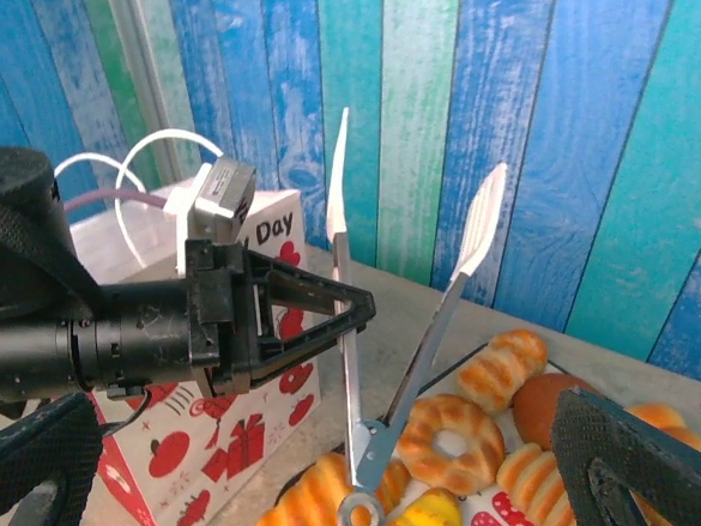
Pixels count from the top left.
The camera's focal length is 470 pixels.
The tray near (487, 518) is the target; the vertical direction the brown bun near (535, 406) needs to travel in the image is down.
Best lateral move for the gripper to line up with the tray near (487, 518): right.
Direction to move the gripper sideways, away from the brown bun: left.
